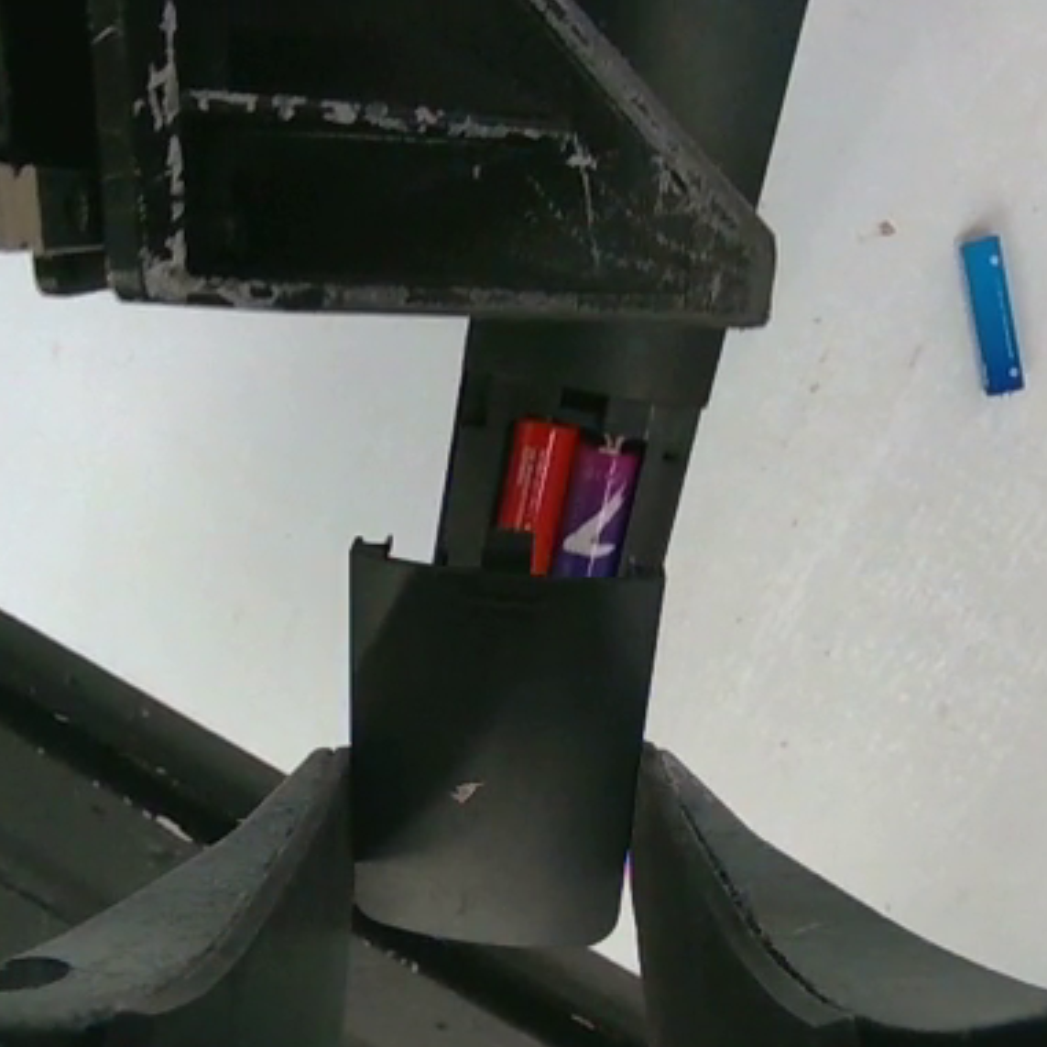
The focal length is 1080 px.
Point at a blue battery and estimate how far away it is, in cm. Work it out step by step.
Pixel: (982, 256)
Opposite edges: (981, 240), (1006, 392)
Apparent size = √((1006 − 981)² + (392 − 240)²) = 154 px
Physical size ≈ 4.2 cm
Depth = focal length × physical size / apparent size = 1080 × 4.2 / 154 = 29.5 cm
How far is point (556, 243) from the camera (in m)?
0.144
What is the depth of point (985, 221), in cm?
29.7
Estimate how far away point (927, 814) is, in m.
0.345
